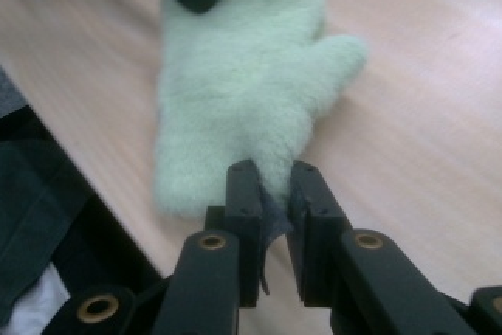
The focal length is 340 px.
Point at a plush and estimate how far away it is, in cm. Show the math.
Location: (256, 75)
Endpoints: (158, 97), (338, 97)
Size in the image = 338 - 158 = 180 px
Actual size ≈ 6.1 cm
Distance = focal length × actual size / size in the image = 340 × 6.1 / 180 = 11.5 cm
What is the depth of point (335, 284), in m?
0.069
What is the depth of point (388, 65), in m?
0.157
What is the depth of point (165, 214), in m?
0.128
